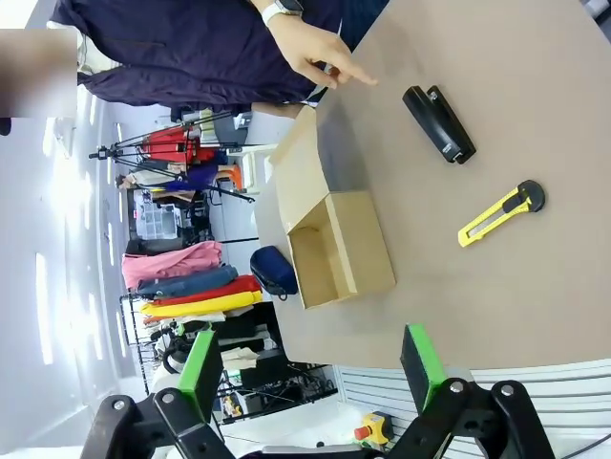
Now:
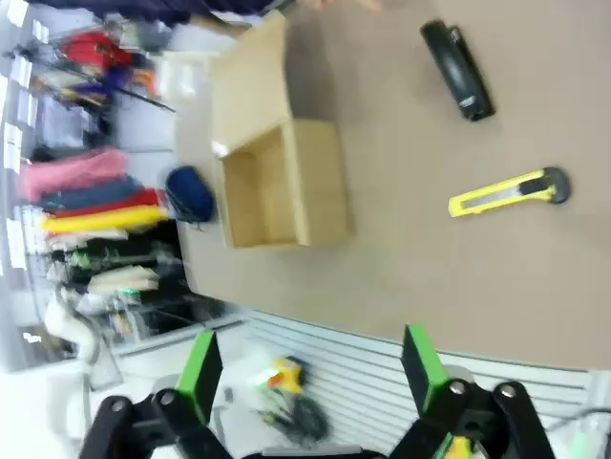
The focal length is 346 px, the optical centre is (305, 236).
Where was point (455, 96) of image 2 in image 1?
[437, 145]
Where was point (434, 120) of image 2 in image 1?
[435, 169]
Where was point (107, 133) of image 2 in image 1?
[201, 227]
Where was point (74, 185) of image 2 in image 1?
[171, 273]
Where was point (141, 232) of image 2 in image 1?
[239, 314]
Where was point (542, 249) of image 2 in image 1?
[536, 255]
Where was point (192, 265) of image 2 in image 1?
[280, 334]
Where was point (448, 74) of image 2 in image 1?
[431, 128]
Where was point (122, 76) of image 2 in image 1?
[207, 172]
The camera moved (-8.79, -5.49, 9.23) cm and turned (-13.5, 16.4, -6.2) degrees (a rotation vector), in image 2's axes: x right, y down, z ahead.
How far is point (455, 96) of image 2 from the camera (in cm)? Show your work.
Match in image 1: (437, 145)
Lens distortion: too large to triangulate
Estimated depth ≈ 31.8 cm
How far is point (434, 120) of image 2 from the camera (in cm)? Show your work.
Match in image 1: (435, 169)
Lens distortion: too large to triangulate
Estimated depth ≈ 38.2 cm
